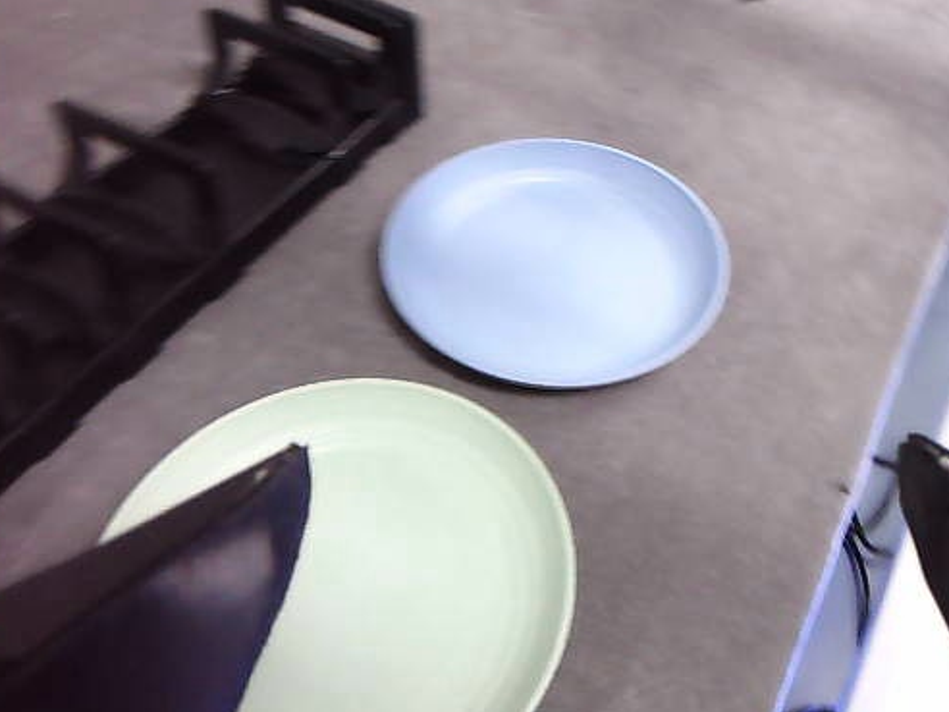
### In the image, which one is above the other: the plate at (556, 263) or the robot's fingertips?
the plate at (556, 263)

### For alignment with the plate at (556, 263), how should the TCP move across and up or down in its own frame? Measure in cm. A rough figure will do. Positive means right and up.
(-3, -10)

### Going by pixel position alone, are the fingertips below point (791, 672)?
no

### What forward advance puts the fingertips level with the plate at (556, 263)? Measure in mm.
393

